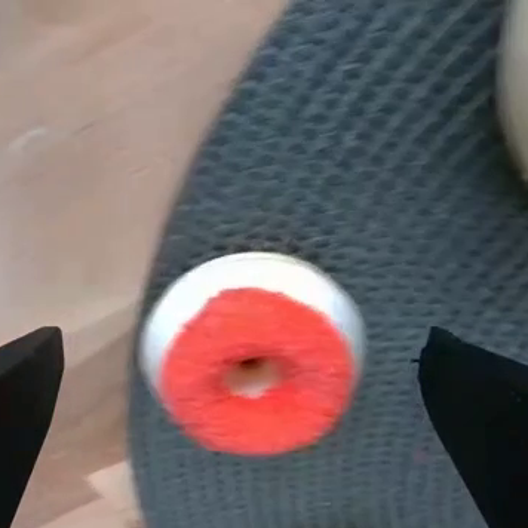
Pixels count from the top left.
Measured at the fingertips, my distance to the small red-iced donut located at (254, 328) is 0.016 m.
